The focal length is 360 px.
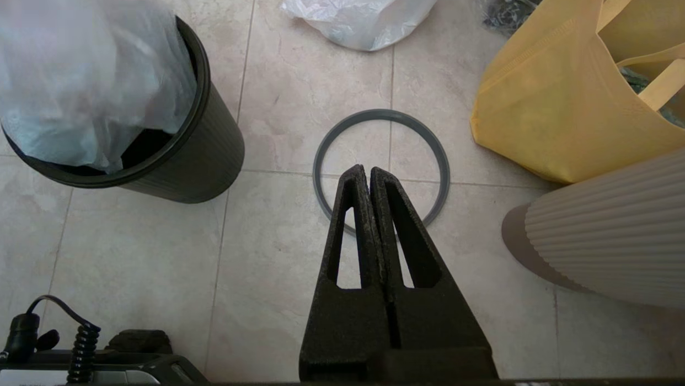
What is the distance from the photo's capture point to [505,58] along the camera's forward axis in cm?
57.6

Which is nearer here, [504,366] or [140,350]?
[140,350]

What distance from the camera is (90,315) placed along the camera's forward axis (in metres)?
0.624

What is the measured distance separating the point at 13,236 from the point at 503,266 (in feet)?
2.971

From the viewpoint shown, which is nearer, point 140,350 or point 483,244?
point 140,350

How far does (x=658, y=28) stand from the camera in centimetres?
43.1

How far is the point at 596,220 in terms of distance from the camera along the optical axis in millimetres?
421

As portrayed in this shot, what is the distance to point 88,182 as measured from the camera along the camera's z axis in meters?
0.405

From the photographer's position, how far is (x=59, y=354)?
40.2cm

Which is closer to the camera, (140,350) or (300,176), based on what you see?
(140,350)

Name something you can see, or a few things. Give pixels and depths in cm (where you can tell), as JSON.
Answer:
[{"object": "bin", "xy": [207, 152], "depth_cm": 50.2}, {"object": "hoop", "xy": [380, 113]}, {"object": "bag", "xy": [80, 75]}]

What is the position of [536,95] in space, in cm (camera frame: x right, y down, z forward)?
(29.2, -14.7, 53.1)

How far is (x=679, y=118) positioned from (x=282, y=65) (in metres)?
0.643

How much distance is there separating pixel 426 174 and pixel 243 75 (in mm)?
408

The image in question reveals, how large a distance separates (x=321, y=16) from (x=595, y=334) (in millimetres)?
748

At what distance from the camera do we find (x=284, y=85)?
69.9 cm

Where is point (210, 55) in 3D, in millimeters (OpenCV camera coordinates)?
(-268, -278, 711)

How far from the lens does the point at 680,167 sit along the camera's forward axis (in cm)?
32.6
